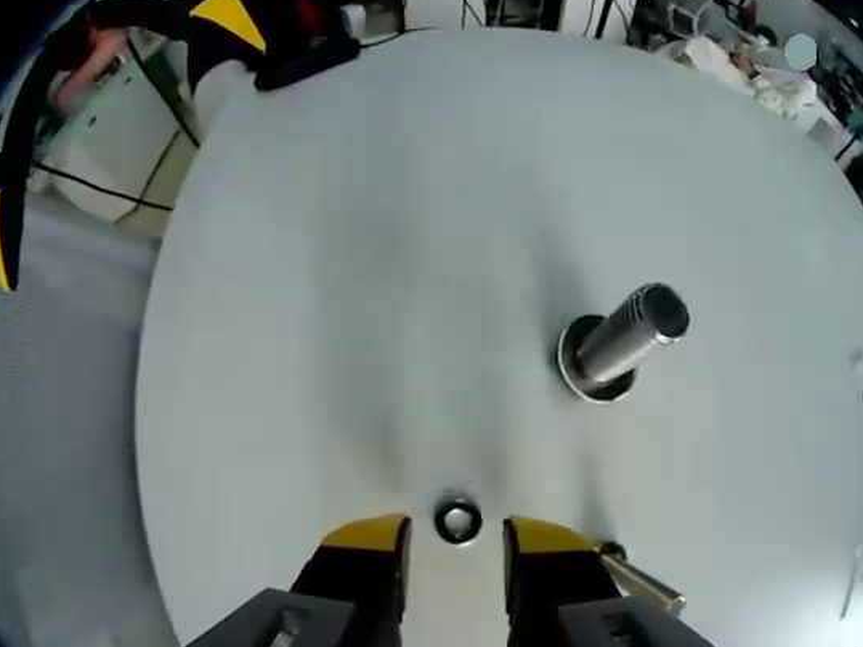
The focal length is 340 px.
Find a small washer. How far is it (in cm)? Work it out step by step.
Pixel: (459, 520)
Opposite edges: (433, 521), (482, 521)
Size in pixels = 482 - 433 = 49 px
Real size ≈ 1.9 cm
Depth = focal length × real size / size in pixels = 340 × 1.9 / 49 = 13.2 cm
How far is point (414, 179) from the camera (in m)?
0.171
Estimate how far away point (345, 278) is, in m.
0.156
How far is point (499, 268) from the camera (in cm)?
15.4
